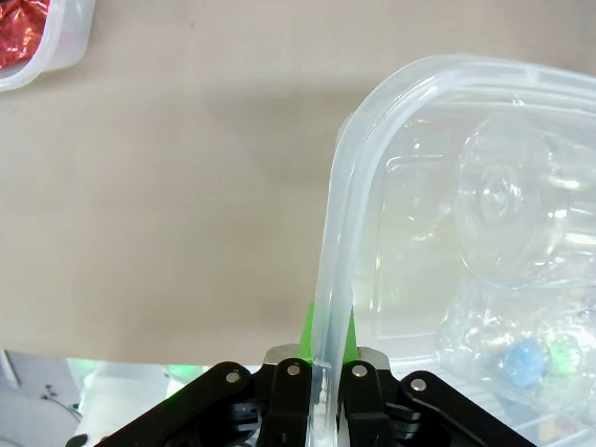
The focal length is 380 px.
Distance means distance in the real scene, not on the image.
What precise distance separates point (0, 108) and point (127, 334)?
27.6 centimetres

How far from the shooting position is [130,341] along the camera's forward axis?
1.226 feet

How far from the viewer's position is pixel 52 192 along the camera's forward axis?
31.8 centimetres

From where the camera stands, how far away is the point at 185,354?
38.4cm

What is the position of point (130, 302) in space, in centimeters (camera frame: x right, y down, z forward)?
(-17.3, 8.0, 36.0)

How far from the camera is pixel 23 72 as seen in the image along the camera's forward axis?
191 mm

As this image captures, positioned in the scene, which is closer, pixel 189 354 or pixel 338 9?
pixel 338 9

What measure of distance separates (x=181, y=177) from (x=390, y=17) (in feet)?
0.772

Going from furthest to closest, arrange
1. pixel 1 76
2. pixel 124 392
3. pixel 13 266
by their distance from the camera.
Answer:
1. pixel 124 392
2. pixel 13 266
3. pixel 1 76

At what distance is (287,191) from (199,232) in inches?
3.54

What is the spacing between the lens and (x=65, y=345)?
370 millimetres

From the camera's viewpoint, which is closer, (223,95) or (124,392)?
(223,95)

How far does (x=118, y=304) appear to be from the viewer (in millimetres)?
359

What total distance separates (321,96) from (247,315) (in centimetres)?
22.2

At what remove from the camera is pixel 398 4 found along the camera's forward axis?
295 millimetres

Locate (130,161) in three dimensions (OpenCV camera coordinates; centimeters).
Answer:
(-15.1, -5.6, 31.8)

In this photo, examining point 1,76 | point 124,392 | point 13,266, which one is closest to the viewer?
point 1,76

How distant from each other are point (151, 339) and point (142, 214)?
0.460 feet

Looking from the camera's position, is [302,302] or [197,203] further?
[302,302]

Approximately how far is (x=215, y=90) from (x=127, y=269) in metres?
0.191

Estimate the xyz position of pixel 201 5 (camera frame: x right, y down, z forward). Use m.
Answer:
(-0.083, -0.187, 0.283)

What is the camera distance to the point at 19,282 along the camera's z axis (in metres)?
0.342

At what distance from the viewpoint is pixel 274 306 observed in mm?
373
